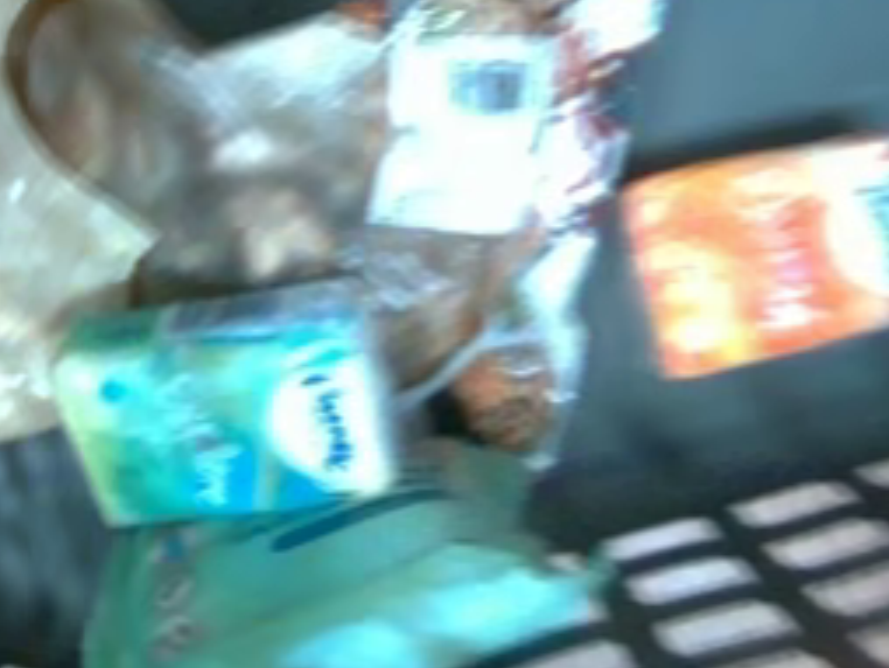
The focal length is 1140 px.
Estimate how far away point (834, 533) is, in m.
0.280
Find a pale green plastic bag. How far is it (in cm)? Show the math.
Position in the image: (299, 610)
Edge pixels: (86, 661), (526, 533)
Size in pixels = sqrt((526 - 86)**2 + (661 - 533)**2) = 458 px
Actual size ~ 10.8 cm
Depth = focal length * actual size / size in pixels = 1140 * 10.8 / 458 = 26.9 cm
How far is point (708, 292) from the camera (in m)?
0.294
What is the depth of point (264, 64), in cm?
26.8
